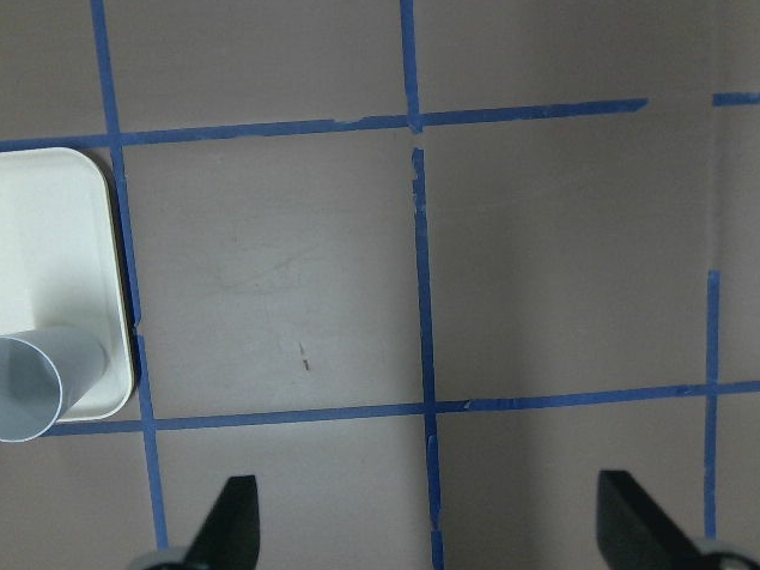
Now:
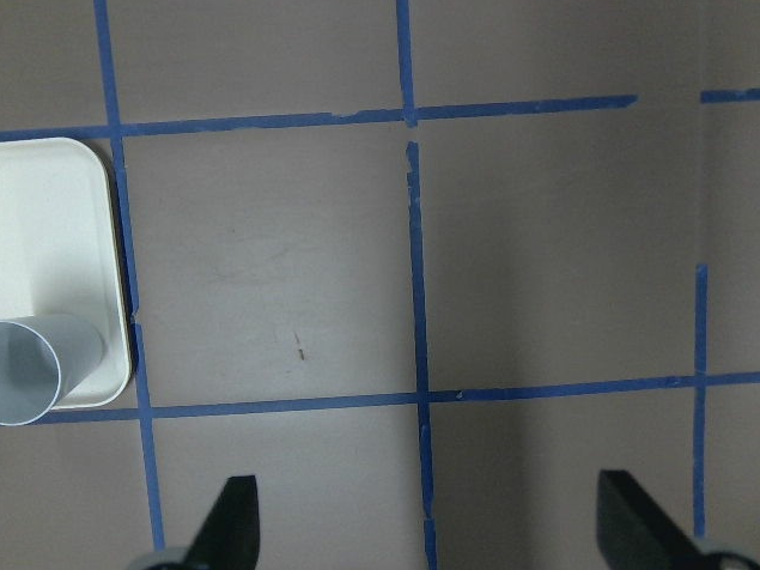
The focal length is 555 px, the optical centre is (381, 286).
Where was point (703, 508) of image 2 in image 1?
[714, 517]
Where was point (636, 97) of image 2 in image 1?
[646, 101]
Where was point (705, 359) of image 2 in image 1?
[717, 368]
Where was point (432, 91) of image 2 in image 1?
[437, 97]
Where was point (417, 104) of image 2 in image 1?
[422, 110]
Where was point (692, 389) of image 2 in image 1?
[703, 398]
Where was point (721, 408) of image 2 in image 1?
[733, 417]
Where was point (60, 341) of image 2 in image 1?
[61, 356]
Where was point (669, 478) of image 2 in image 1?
[680, 488]
